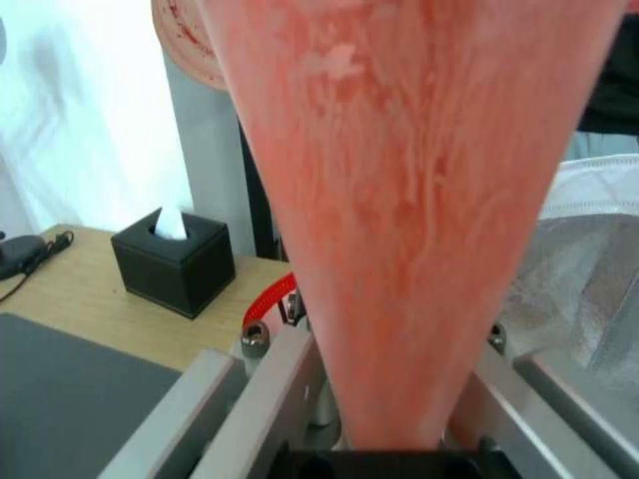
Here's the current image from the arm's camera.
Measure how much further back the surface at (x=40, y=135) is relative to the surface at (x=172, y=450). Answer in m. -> 0.807 m
